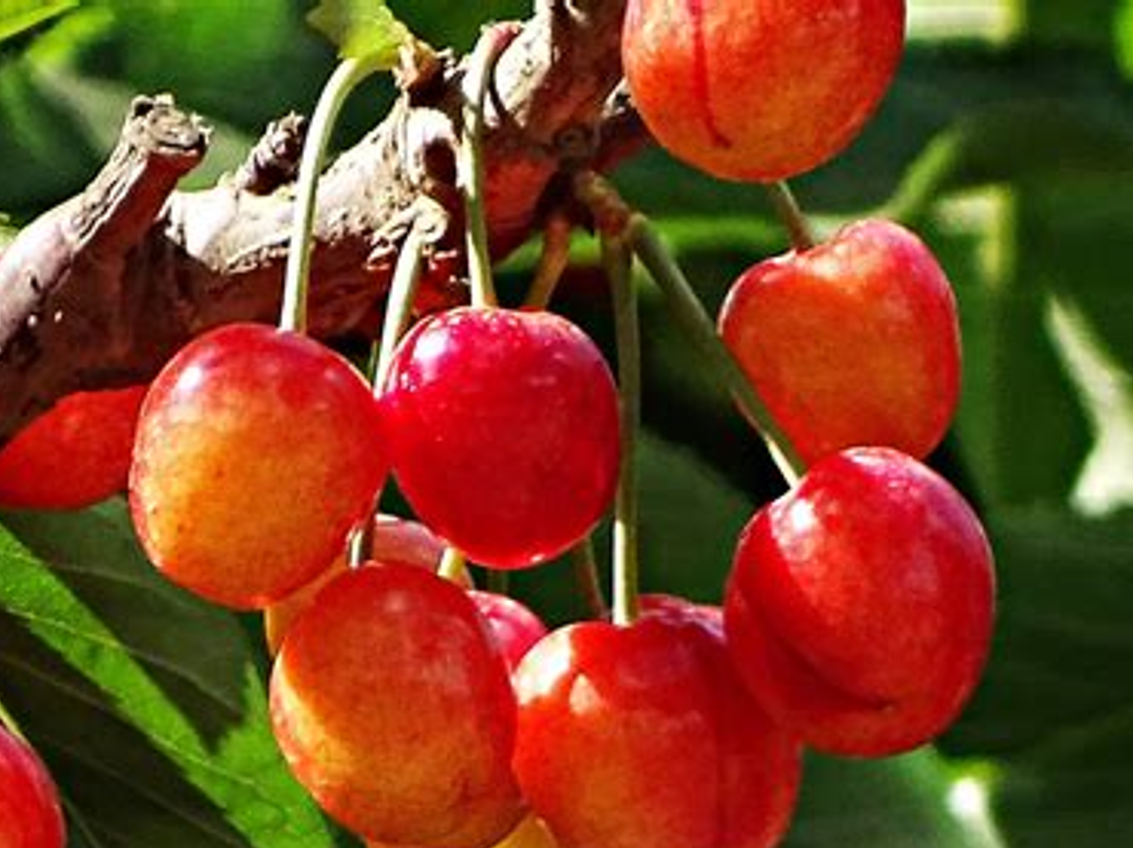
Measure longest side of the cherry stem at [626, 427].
2.9 centimetres
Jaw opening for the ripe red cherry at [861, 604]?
2.3 centimetres
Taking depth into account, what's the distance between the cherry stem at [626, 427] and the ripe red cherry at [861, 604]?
2.3 centimetres
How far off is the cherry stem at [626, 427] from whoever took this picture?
36.2 centimetres
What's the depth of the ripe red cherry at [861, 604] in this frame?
35.4 centimetres
